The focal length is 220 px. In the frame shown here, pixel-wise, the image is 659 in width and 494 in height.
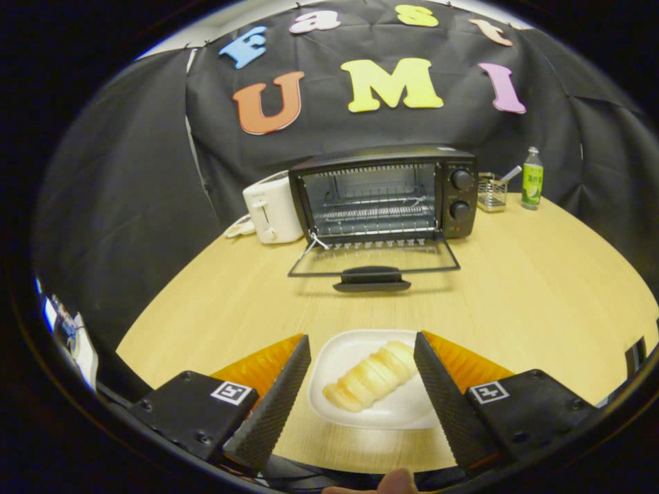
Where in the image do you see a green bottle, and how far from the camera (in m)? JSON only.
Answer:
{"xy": [533, 178], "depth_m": 0.368}

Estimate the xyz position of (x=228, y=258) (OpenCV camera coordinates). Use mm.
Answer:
(-280, 33, 579)

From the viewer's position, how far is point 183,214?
839mm

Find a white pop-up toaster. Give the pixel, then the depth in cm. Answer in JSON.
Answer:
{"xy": [272, 206], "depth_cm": 48.1}

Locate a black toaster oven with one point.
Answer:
(386, 195)

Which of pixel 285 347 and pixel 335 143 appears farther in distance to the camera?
pixel 335 143

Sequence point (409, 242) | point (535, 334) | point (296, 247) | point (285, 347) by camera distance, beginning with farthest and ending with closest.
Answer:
point (296, 247) > point (409, 242) > point (535, 334) > point (285, 347)

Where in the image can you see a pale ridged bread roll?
(372, 376)

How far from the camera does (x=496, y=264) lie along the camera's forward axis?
0.289 metres

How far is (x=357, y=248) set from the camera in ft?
1.466

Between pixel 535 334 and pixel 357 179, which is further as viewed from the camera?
pixel 357 179

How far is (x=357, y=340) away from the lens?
0.249 metres

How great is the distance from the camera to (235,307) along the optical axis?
376 mm

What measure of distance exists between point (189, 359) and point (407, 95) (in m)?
1.014

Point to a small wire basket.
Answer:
(491,192)

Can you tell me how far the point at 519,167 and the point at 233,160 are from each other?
101.2 centimetres

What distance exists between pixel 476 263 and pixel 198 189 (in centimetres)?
110.5

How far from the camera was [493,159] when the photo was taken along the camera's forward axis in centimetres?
60.3

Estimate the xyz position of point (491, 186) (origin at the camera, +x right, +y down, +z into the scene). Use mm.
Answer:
(384, -175, 422)

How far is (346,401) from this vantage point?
0.163 meters

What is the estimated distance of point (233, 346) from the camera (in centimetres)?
28.9

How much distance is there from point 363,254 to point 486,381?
1.193 feet

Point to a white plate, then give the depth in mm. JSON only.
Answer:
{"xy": [384, 416], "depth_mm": 152}
